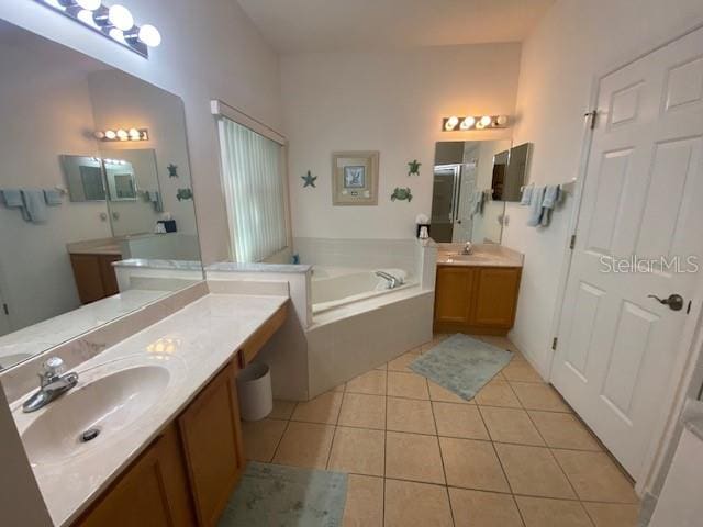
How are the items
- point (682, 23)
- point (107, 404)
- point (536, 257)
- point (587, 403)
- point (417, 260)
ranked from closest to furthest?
point (107, 404), point (682, 23), point (587, 403), point (536, 257), point (417, 260)

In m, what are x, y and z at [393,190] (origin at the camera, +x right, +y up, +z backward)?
(0.47, 0.82, -3.21)

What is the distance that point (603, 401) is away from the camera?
65.0 inches

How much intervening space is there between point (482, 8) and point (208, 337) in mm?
3008

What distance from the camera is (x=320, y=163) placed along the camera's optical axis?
126 inches

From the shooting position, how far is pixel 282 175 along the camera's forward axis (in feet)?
10.4

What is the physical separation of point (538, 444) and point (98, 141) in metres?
2.65

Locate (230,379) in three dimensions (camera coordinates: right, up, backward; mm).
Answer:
(-518, -494, -1223)

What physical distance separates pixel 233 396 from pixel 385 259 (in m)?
2.37

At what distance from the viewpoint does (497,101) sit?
9.52 feet

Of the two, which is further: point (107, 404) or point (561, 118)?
point (561, 118)

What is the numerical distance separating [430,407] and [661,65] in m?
2.19

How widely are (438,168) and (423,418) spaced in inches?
96.1

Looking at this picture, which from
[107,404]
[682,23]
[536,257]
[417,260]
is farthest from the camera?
[417,260]

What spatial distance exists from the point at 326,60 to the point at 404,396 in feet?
10.6

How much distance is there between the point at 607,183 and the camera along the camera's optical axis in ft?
5.34

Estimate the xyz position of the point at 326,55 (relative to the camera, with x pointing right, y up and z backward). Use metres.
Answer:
(-0.25, 2.14, -2.94)

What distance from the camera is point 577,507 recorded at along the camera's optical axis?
4.38ft

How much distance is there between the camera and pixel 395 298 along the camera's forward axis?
97.7 inches

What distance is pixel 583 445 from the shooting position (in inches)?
65.6

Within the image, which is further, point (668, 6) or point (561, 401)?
point (561, 401)

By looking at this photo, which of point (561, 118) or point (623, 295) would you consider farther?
point (561, 118)

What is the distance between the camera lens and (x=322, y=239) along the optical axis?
11.1 feet
